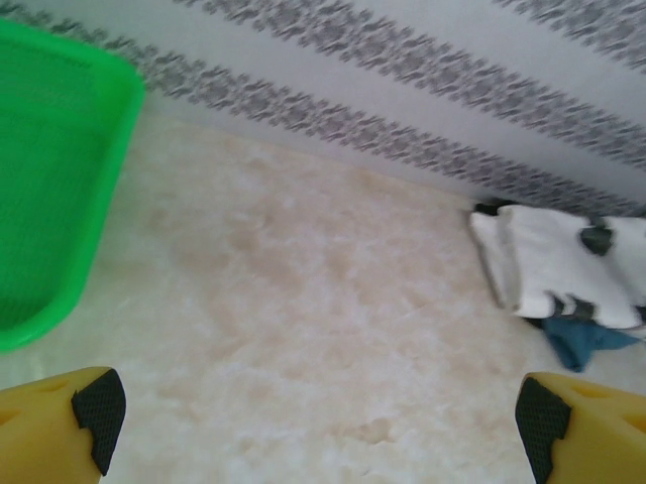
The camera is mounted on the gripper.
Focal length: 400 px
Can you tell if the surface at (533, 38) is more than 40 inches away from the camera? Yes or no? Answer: No.
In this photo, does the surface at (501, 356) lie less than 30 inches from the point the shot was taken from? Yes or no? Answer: Yes.
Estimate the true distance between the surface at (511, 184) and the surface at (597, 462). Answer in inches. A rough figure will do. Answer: 30 inches.
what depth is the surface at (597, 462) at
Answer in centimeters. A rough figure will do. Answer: 7 centimeters.
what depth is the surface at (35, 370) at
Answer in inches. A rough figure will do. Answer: 14 inches.
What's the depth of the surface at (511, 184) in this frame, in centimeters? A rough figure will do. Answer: 75 centimeters.
